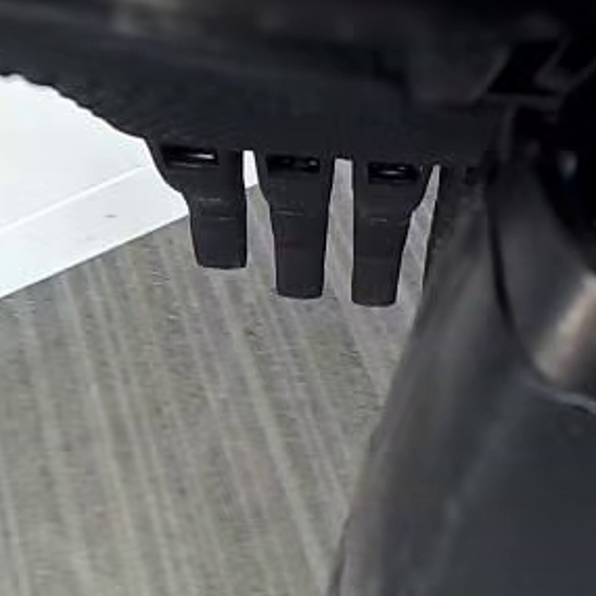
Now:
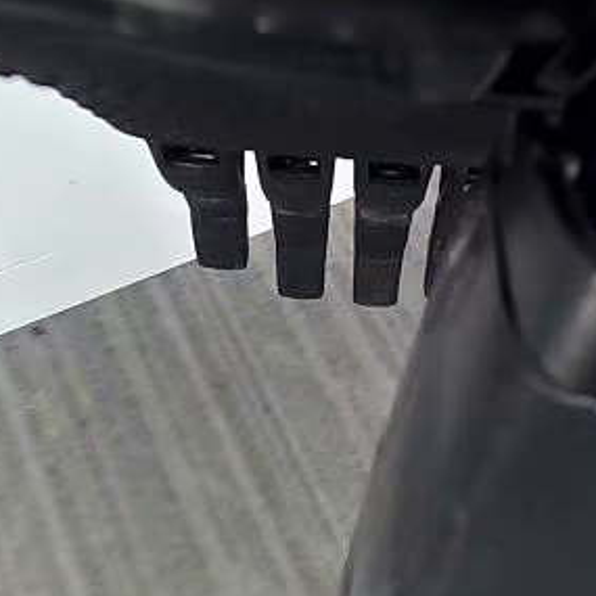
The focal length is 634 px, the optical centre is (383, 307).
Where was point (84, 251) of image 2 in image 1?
hidden
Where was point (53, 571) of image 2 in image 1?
[265, 431]
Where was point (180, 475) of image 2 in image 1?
[372, 349]
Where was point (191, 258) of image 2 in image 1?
hidden
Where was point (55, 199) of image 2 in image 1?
hidden
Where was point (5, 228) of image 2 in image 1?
hidden
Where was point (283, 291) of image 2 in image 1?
on the gripper
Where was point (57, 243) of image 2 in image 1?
hidden
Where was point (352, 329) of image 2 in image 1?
hidden
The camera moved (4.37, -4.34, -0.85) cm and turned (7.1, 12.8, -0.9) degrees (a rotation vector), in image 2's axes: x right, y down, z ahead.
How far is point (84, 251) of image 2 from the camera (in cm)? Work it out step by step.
Same point in image 1: hidden, so can't triangulate
Estimated depth ≈ 61.0 cm
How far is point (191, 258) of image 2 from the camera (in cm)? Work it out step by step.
Same point in image 1: hidden, so can't triangulate
Estimated depth ≈ 69.3 cm
